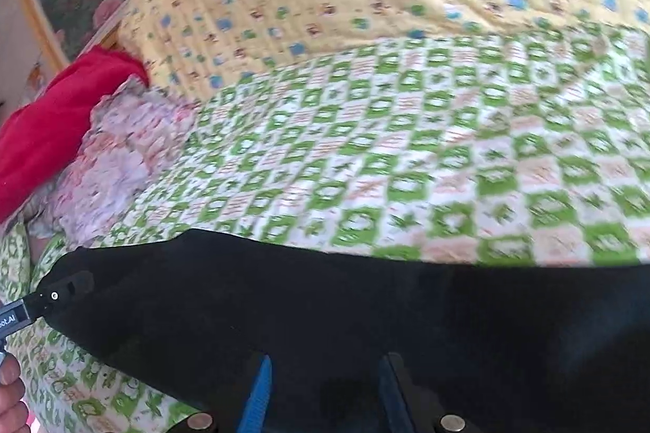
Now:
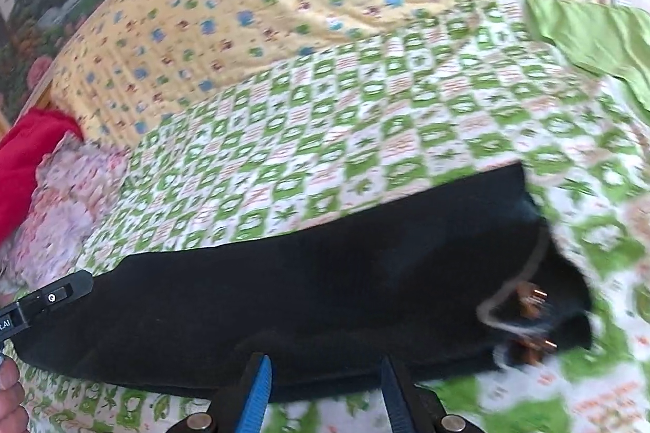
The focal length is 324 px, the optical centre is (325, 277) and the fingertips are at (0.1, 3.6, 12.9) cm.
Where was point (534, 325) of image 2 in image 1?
out of view
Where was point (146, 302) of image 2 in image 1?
[213, 297]
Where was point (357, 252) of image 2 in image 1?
[524, 316]
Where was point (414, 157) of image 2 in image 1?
[558, 193]
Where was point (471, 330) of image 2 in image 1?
out of view
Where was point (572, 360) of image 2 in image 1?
out of view
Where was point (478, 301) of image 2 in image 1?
out of view
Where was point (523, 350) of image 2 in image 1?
out of view
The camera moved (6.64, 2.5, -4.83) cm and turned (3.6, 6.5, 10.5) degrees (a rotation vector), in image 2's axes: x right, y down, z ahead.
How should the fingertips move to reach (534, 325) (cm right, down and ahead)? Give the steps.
Match in image 1: out of view, so can't triangulate
Depth by eye ≈ 11.5 cm
Right of the camera ≈ 8.8 cm
Down from the camera ≈ 2.0 cm
Offset = (right, down, depth) − fingertips = (8.8, 2.0, 11.5) − (0.1, 3.6, 12.9) = (8.7, -1.6, -1.4) cm
Is that point where the fingertips would close? no
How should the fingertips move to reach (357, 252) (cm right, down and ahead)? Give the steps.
Match in image 1: (524, 316)
Lens distortion: too large to triangulate
Depth by eye ≈ 20.1 cm
Right of the camera = (x − centre x) × depth ÷ focal length = (357 − 325) × 20.1 ÷ 324 = 2.0 cm
Down from the camera = (y − centre y) × depth ÷ focal length = (252 − 277) × 20.1 ÷ 324 = -1.6 cm
Offset = (right, down, depth) − fingertips = (2.0, -1.6, 20.1) − (0.1, 3.6, 12.9) = (1.9, -5.2, 7.2) cm
Is that point where the fingertips would close? no
